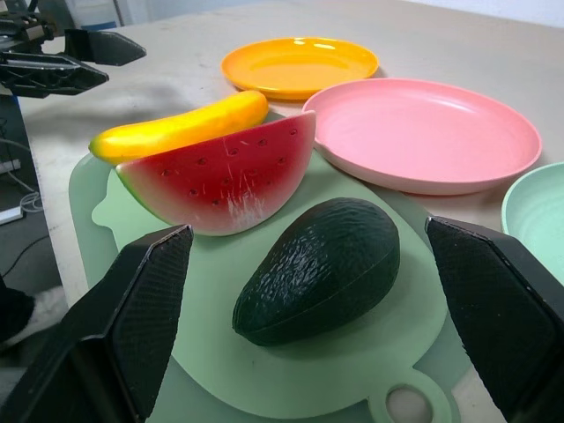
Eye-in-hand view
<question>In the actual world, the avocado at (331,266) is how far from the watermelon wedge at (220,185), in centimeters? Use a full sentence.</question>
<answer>The 3D distance between the avocado at (331,266) and the watermelon wedge at (220,185) comes to 9.0 centimeters.</answer>
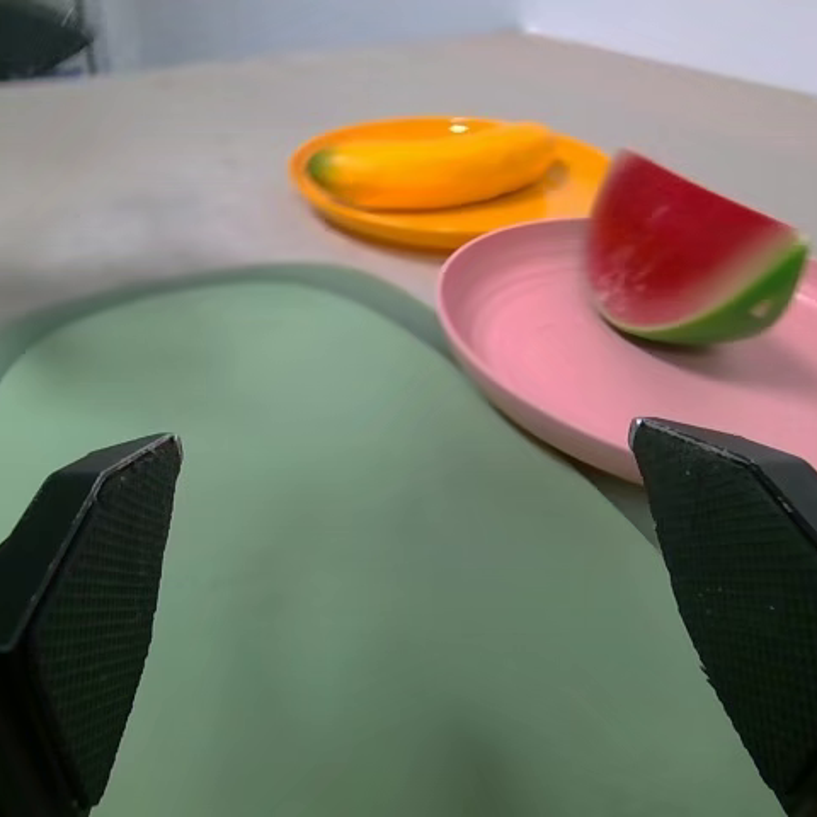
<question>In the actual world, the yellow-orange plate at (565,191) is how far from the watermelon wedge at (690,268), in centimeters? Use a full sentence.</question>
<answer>The 3D distance between the yellow-orange plate at (565,191) and the watermelon wedge at (690,268) comes to 17.1 centimeters.</answer>
